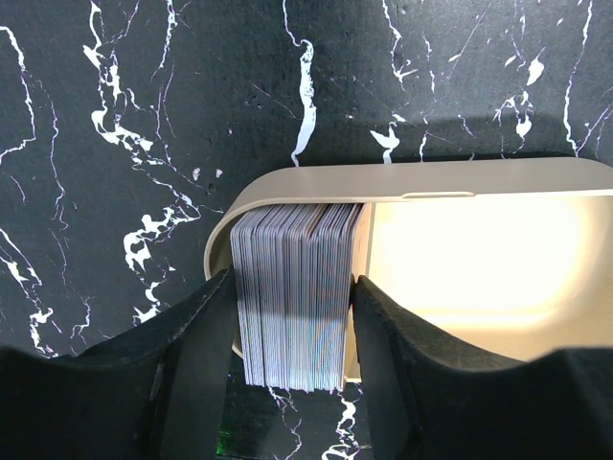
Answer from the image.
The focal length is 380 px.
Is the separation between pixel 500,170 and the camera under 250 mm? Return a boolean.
true
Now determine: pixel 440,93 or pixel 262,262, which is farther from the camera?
Of pixel 440,93 and pixel 262,262, the camera is farther from pixel 440,93.
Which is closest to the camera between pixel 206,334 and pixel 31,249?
Checking pixel 206,334 against pixel 31,249, the one with less depth is pixel 206,334.
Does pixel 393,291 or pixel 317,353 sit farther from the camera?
Of the two, pixel 393,291 and pixel 317,353, the farther is pixel 393,291.
